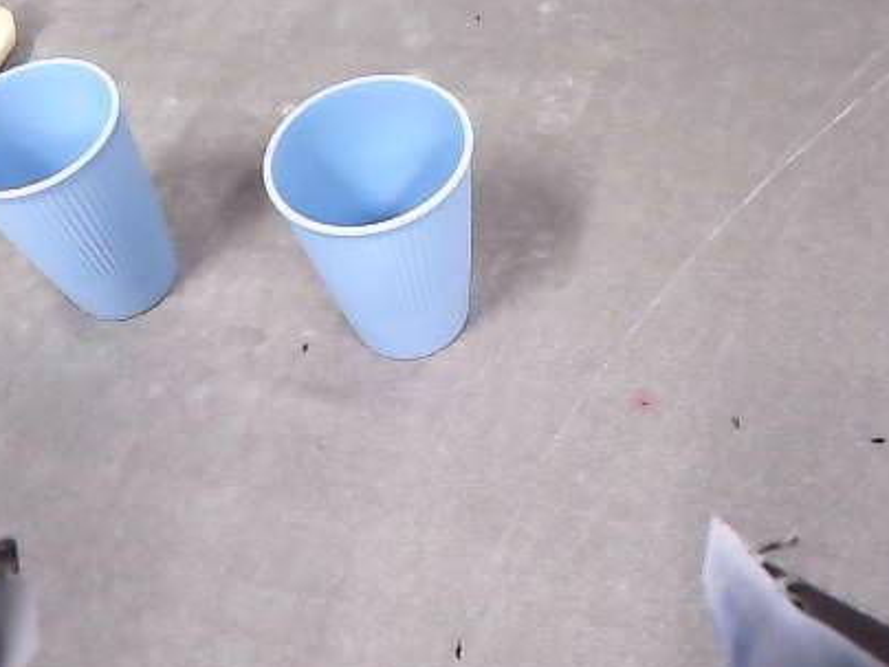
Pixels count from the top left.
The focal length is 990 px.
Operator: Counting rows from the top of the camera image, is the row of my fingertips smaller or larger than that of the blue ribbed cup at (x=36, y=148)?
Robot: Larger.
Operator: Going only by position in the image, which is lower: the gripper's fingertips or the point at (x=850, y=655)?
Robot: The point at (x=850, y=655).
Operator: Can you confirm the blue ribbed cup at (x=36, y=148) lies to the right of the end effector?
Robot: Nope.
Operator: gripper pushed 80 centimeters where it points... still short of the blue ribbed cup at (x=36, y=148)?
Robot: Nope.
